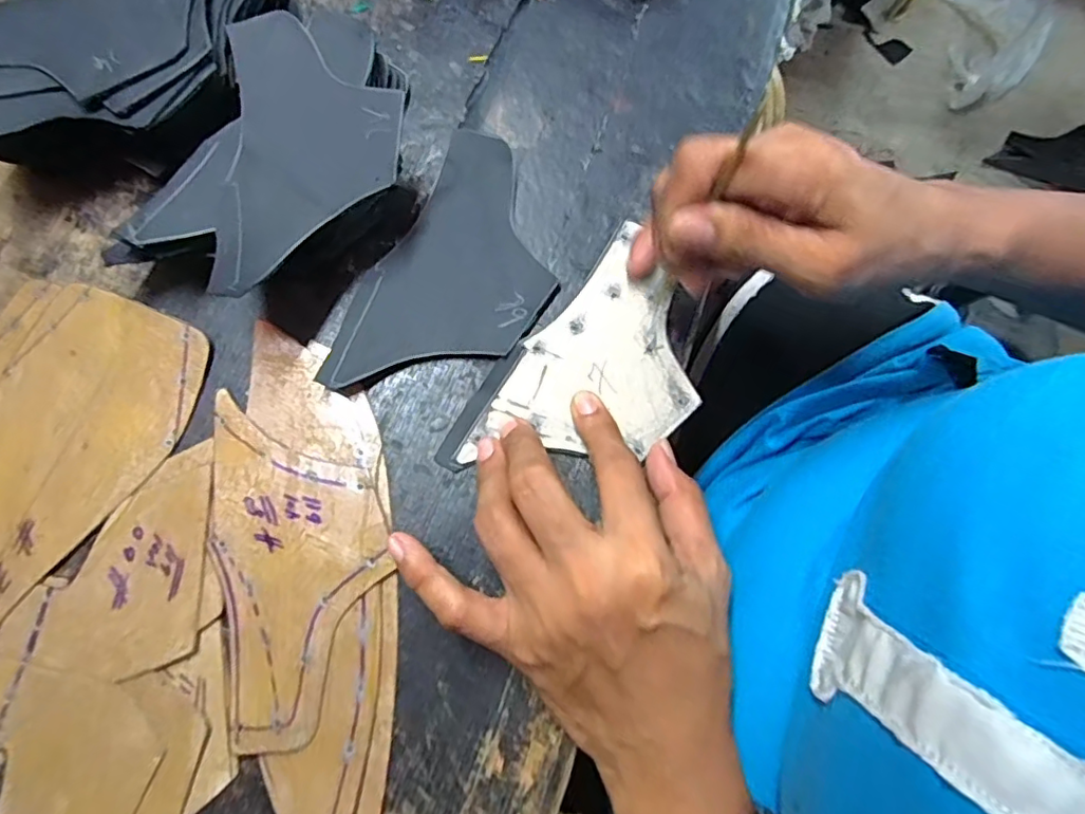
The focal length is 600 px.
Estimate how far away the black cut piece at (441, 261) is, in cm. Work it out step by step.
Edge pixels: (497, 137), (337, 391)
Real size ≈ 14.9 cm
Size in pixels = √((497 - 337)² + (391 - 137)²) = 300 px
Depth = focal length · real size / size in pixels = 600 · 14.9 / 300 = 29.8 cm
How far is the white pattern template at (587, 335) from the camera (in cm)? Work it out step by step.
Edge pixels: (639, 227), (437, 460)
Real size ≈ 14.6 cm
Size in pixels = √((639 - 437)² + (460 - 227)²) = 308 px
Depth = focal length · real size / size in pixels = 600 · 14.6 / 308 = 28.4 cm
